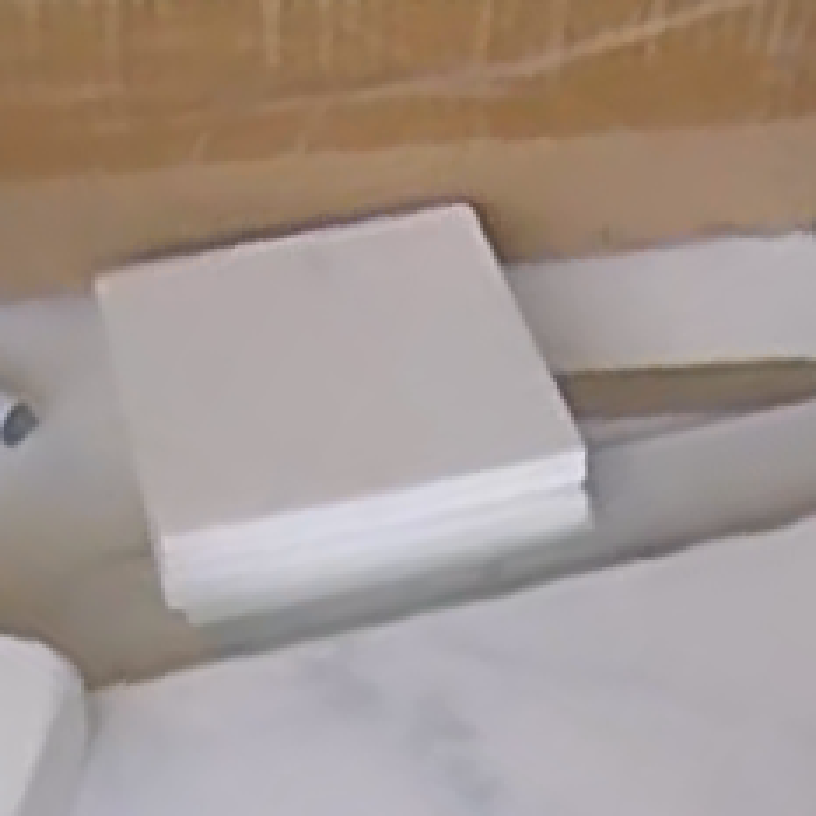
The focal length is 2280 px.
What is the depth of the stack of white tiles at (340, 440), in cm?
54.9
